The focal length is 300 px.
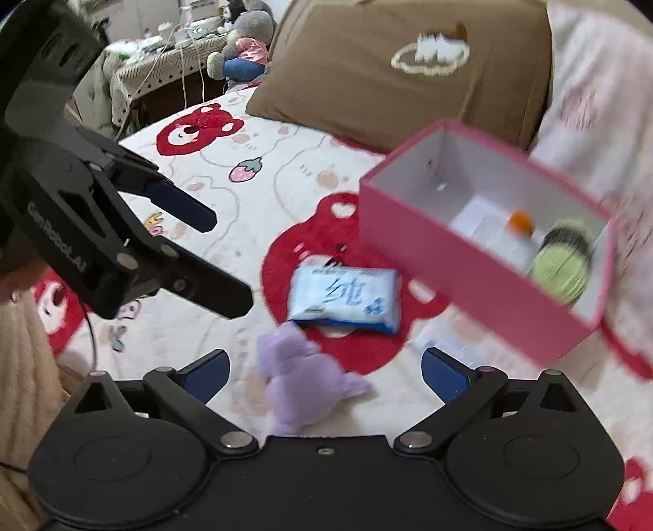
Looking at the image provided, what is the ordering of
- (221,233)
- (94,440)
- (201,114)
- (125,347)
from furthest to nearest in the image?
(201,114)
(221,233)
(125,347)
(94,440)

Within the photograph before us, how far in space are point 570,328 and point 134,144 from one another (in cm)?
93.4

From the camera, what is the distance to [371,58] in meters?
0.454

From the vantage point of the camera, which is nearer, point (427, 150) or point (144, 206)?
point (427, 150)

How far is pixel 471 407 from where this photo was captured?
7.0 cm

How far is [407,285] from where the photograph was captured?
1.167 ft

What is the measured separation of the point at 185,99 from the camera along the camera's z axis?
3.274ft

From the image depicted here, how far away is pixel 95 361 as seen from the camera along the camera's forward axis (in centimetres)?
30.3

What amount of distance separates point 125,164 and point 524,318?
35.0 cm

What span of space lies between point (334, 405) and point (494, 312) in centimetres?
18.7

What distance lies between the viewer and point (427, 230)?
0.280 m

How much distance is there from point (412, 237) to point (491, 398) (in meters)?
0.249

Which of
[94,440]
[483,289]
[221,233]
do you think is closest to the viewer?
[94,440]

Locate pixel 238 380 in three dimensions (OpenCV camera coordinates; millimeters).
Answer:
(-91, 101, 298)

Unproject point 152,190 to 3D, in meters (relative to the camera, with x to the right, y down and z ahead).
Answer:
(-0.118, -0.064, 0.176)

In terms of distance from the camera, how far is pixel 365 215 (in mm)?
340

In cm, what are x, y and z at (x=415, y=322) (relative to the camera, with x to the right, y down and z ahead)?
(10.0, 4.4, 32.9)

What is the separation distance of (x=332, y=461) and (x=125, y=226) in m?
0.101

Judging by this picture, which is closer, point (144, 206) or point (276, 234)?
point (276, 234)

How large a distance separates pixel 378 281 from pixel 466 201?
214 mm

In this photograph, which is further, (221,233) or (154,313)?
(221,233)

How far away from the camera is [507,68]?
302 millimetres

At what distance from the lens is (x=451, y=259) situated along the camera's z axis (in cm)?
28.2
